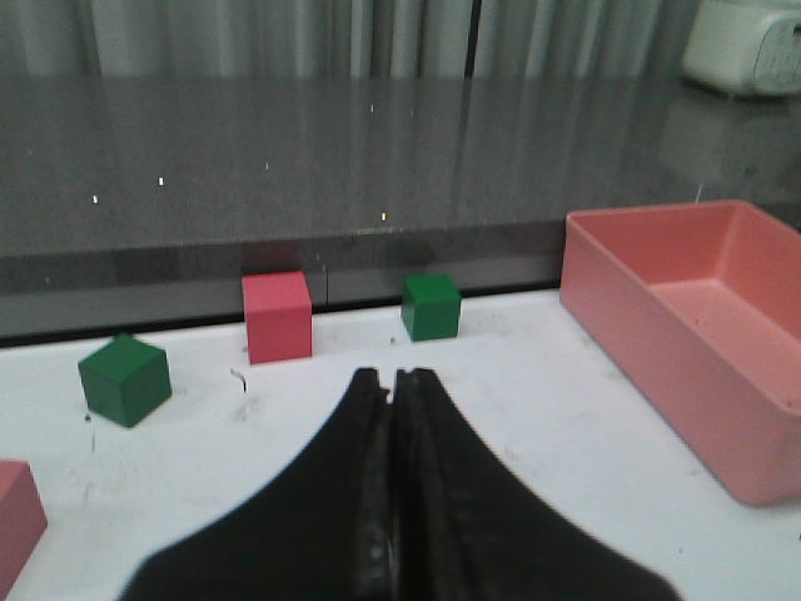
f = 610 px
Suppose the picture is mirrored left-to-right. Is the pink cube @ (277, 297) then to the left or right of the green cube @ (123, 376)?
left
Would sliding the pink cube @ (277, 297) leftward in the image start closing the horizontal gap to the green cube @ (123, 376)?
yes
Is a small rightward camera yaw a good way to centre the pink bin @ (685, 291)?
yes
